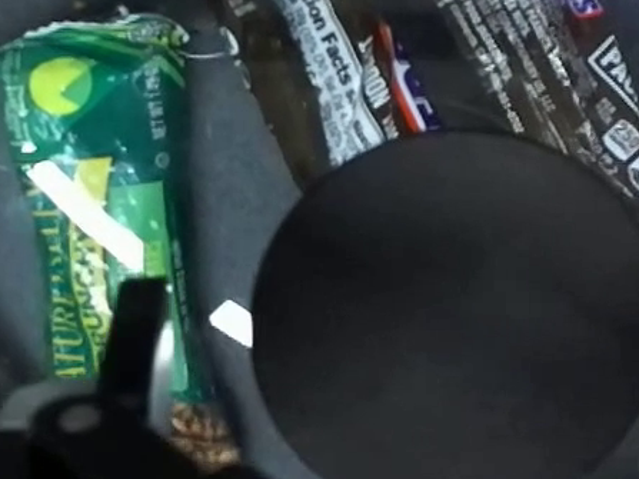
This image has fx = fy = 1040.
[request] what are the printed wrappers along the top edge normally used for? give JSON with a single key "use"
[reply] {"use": "packaging food"}
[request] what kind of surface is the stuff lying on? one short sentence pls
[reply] The items are lying on a dark grey surface.
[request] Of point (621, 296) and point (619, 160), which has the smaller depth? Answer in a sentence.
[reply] That's point (621, 296).
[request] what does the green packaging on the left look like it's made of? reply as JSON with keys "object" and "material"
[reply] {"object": "green wrapper", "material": "thin shiny plastic film"}
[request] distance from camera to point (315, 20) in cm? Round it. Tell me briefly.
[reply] Estimated at 23 centimetres.
